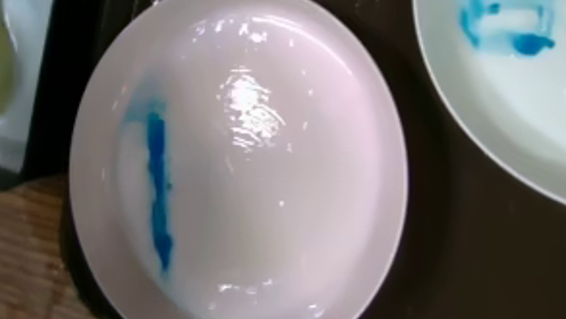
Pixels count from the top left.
What's the camera depth reading for the wet-sheened dark tray at (530, 285) (inches)? Format: JSON
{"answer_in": 10.3}
what depth is the point at (28, 31) at
Use inches. Format: JSON
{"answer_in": 14.7}
Which is farther away in this picture, the point at (182, 236) or the point at (522, 238)? Format: JSON
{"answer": "point at (182, 236)"}
